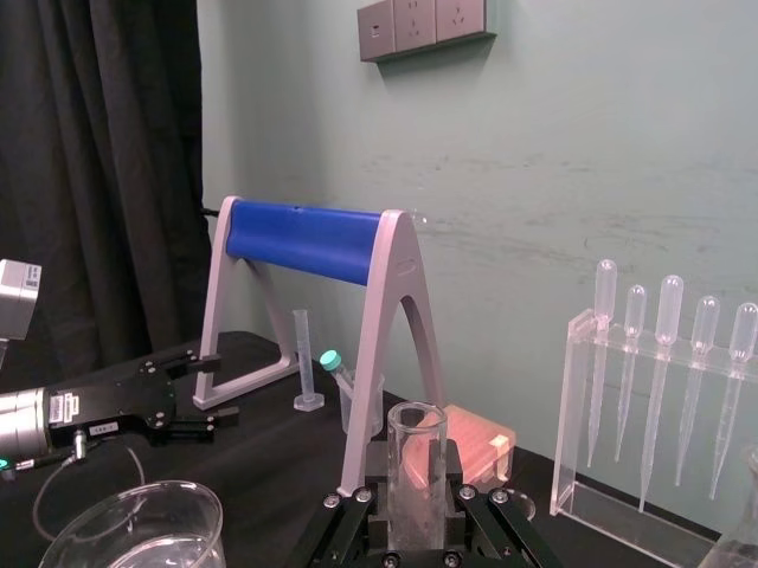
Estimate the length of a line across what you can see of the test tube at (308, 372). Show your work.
Actual span: about 11.5 cm
Edges: (308, 325), (309, 411)
Apparent span = sqrt((309 - 308)^2 + (411 - 325)^2) = 86 px
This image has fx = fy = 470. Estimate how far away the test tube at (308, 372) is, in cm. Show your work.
Distance = focal length * actual span / apparent span = 470 * 11.5 / 86 = 62.8 cm
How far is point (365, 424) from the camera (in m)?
0.432
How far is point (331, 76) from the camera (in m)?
0.951
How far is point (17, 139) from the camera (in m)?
0.951
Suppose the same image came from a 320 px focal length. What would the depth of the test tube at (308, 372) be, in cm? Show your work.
Distance = focal length * actual span / apparent span = 320 * 11.5 / 86 = 42.8 cm
